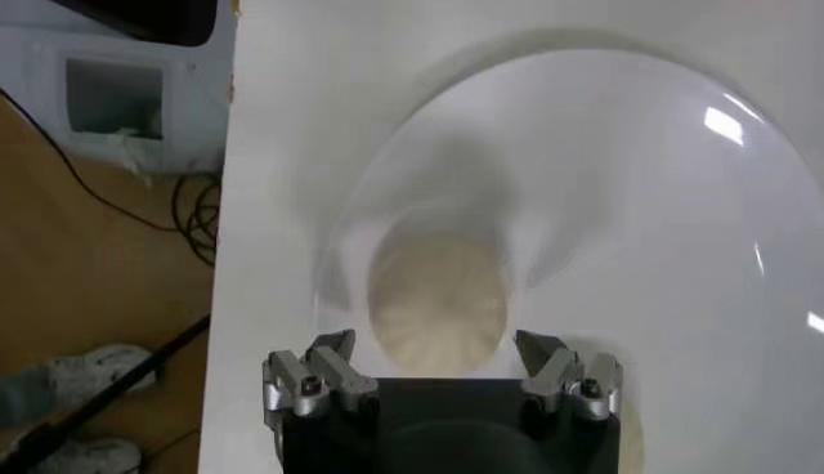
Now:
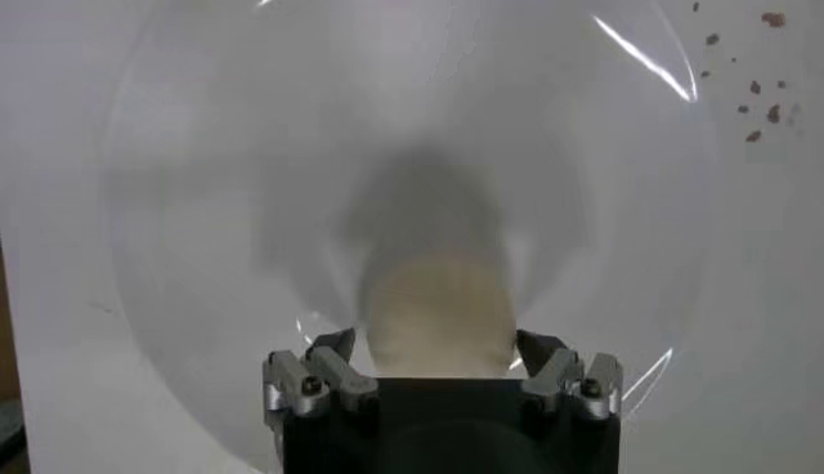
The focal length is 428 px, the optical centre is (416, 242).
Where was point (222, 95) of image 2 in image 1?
[421, 202]
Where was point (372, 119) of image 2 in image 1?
[539, 239]
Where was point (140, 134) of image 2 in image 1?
[353, 227]
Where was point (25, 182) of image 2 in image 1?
[242, 242]
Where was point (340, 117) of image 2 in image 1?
[512, 234]
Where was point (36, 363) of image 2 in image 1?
[218, 394]
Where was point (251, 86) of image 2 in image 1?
[446, 197]
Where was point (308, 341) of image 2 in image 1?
hidden
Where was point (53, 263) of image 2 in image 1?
[249, 313]
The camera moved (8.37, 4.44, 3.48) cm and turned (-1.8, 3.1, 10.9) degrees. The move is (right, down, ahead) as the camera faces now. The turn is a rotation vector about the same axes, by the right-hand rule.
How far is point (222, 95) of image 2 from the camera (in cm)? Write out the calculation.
Match in image 1: (421, 202)
Lens distortion: small
With the camera's turn undone = (421, 202) rotated by (1.8, -3.1, -10.9) degrees = (389, 190)
Parallax in x = 389 - 222 = 167 px
Pixels from centre = 389 - 416 = -27 px
Depth = (focal length × move right - pixels from centre × move ahead) / parallax = (428 × 8.37 - (-27) × 3.48) / 167 = (3582.36 - (-93.96)) / 167 = 3676.32 / 167 = 22.0 cm
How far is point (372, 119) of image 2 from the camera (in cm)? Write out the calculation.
Match in image 1: (539, 239)
Lens distortion: small
With the camera's turn undone = (539, 239) rotated by (1.8, -3.1, -10.9) degrees = (511, 205)
Parallax in x = 511 - 372 = 139 px
Pixels from centre = 511 - 416 = 95 px
Depth = (focal length × move right - pixels from centre × move ahead) / parallax = (428 × 8.37 - 95 × 3.48) / 139 = (3582.36 - 330.6) / 139 = 3251.76 / 139 = 23.4 cm
